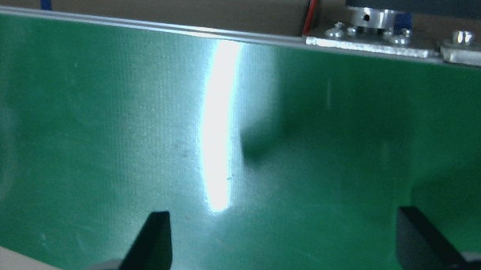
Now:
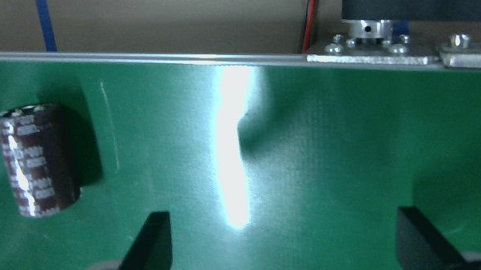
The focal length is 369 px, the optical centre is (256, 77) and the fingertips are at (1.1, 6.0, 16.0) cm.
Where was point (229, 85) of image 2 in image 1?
[224, 61]
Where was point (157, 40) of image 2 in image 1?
[156, 11]
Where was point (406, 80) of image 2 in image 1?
[404, 71]
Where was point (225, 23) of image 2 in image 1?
[226, 0]
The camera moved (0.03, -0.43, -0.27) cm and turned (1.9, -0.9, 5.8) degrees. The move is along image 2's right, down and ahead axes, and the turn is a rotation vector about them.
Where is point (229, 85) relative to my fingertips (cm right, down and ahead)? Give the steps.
Same point in image 1: (224, 61)
Lens distortion: small
Without the rotation = (224, 61) rotated by (-1.9, 0.9, -5.8) degrees = (229, 76)
Parallax in y = 76 - 85 = -9 px, too small to triangulate
Estimated depth ≈ 16.4 cm
Right of the camera = (x - centre x) · depth / focal length = (229 - 256) · 16.4 / 369 = -1.2 cm
Down from the camera = (y - centre y) · depth / focal length = (85 - 77) · 16.4 / 369 = 0.4 cm
Offset = (right, down, depth) - fingertips = (-1.2, 0.4, 16.4) - (1.1, 6.0, 16.0) = (-2.3, -5.6, 0.4) cm
Is that point where the fingertips would close? no
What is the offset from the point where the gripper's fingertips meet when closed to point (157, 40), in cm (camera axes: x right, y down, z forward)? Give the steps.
Same point in image 1: (156, 11)
Lens distortion: small
Without the rotation = (156, 11) rotated by (-1.9, 0.9, -5.8) degrees = (157, 34)
Parallax in y = 34 - 40 = -6 px, too small to triangulate
Estimated depth ≈ 25.0 cm
Right of the camera = (x - centre x) · depth / focal length = (157 - 256) · 25.0 / 369 = -6.7 cm
Down from the camera = (y - centre y) · depth / focal length = (40 - 77) · 25.0 / 369 = -2.5 cm
Offset = (right, down, depth) - fingertips = (-6.7, -2.5, 25.0) - (1.1, 6.0, 16.0) = (-7.8, -8.5, 9.0) cm
Is that point where the fingertips would close? no
